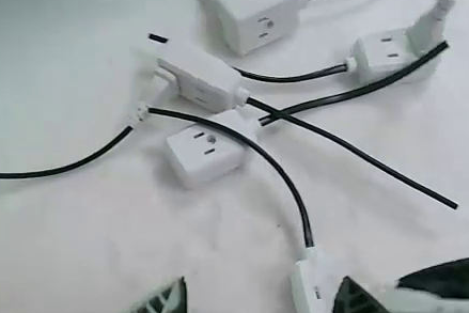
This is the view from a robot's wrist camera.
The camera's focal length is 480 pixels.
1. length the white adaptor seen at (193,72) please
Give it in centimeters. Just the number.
5.9
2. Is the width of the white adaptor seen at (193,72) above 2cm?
Yes
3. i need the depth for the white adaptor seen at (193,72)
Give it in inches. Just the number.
11.2
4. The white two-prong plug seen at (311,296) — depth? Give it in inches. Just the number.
10.0
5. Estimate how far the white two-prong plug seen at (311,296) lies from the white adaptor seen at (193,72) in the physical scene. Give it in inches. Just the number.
5.7
